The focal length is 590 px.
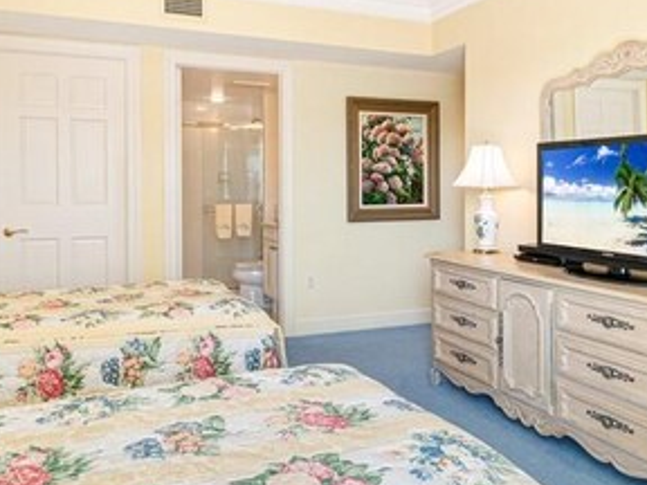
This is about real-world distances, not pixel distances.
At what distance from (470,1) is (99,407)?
3632mm

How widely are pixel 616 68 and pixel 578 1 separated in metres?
0.52

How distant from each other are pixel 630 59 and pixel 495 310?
4.83 feet

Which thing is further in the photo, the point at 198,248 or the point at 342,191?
the point at 198,248

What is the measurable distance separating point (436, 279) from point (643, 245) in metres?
1.33

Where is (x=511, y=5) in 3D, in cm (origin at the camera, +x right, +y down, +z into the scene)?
(124, -157, 370)

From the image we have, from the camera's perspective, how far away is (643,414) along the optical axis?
2346mm

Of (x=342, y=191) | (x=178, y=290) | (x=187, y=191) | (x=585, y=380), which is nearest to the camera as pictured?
(x=585, y=380)

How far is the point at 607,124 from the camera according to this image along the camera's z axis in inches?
119

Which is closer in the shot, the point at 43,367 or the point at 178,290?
the point at 43,367

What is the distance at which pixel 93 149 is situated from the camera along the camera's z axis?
429cm

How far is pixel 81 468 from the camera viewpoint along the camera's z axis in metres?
1.40

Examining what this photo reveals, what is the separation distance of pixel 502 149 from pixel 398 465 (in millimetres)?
2994

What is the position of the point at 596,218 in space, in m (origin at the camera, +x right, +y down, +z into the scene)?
(1.34, -0.12, 2.81)

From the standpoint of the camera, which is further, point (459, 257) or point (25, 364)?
point (459, 257)

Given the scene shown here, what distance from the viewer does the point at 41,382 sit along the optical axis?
2.63 meters

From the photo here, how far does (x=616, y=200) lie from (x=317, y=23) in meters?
2.55

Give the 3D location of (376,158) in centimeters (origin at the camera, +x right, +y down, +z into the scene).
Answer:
(48, -76, 511)

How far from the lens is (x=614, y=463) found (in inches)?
98.2

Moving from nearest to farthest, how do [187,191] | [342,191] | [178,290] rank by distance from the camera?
[178,290] < [342,191] < [187,191]

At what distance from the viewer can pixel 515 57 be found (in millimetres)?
3698

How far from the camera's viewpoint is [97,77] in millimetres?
4245

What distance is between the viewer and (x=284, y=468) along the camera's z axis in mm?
1348
